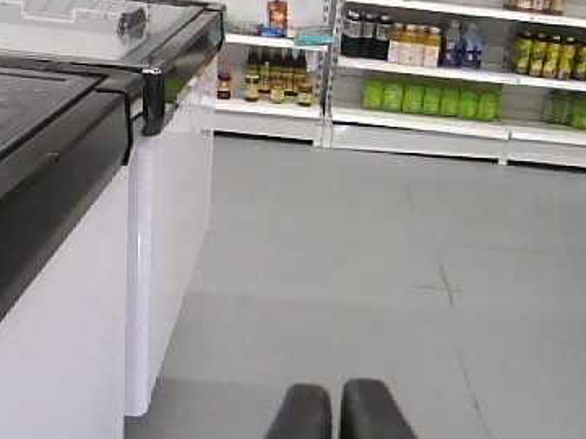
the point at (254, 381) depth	73.5 in.
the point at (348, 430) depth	3.9 in.
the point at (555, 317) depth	92.3 in.
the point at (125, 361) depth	44.2 in.
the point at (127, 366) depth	44.7 in.
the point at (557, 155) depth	153.2 in.
